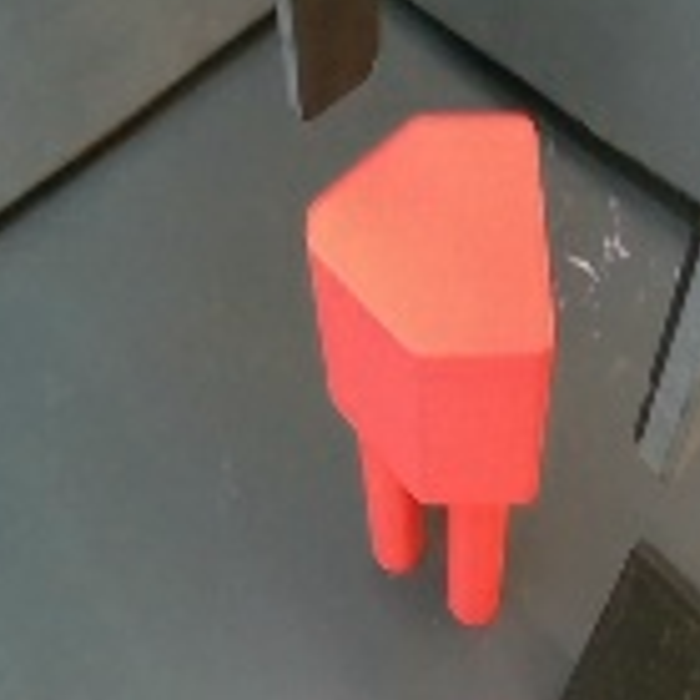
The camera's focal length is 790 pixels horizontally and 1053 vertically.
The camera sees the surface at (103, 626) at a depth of 24 cm.
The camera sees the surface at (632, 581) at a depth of 19 cm.
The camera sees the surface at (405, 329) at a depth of 15 cm.
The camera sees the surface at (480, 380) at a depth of 15 cm.
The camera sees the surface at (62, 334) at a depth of 30 cm.
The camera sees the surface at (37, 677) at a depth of 23 cm.
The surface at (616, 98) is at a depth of 30 cm.
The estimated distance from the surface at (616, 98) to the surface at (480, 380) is 19 cm.
